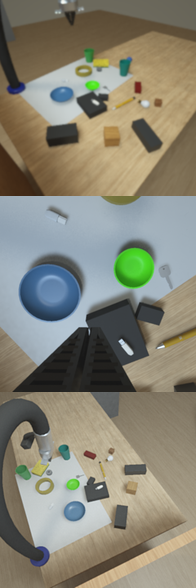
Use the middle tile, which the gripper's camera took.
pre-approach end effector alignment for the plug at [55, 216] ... 9.3 centimeters to the left, then 1.2 centimeters up
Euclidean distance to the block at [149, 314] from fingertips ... 33.7 centimeters
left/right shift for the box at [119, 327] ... 2.4 centimeters to the right
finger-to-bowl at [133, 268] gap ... 32.8 centimeters
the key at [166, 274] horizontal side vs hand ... right
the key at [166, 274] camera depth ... 41.8 centimeters
